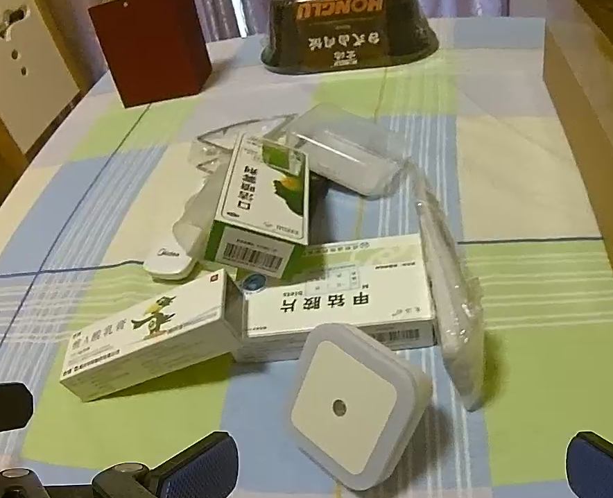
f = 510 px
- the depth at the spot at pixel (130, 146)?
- 54.5 centimetres, roughly.
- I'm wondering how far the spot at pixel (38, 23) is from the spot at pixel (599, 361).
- Just about 142.3 centimetres.
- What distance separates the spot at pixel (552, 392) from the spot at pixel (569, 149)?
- Roughly 24.4 centimetres.
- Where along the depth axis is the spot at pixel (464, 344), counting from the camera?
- Maybe 23.2 centimetres.
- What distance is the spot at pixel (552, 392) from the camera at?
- The spot at pixel (552, 392) sits about 24.7 centimetres away.
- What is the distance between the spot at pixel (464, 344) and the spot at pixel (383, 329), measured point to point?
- About 5.6 centimetres.
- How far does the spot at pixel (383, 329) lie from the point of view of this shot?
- Around 27.9 centimetres.
